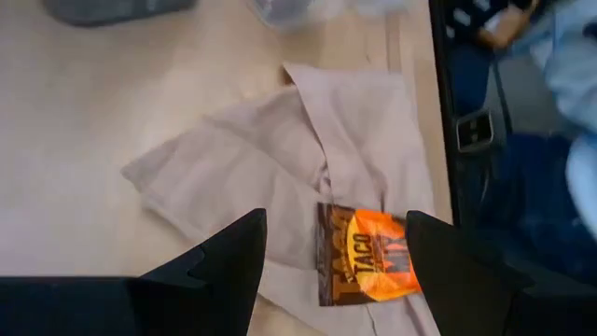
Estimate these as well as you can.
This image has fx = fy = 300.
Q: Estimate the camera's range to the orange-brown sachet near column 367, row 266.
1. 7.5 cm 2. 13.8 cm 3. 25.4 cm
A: 3
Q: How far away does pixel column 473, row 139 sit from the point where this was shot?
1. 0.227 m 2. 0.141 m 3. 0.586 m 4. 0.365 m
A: 4
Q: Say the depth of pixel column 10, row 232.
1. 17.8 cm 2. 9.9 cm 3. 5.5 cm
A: 1
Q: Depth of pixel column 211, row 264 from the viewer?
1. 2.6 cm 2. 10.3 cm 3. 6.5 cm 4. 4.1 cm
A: 3
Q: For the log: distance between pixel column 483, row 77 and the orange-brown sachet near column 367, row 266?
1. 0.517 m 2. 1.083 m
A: 2
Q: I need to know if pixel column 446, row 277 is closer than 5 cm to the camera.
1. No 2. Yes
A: 1
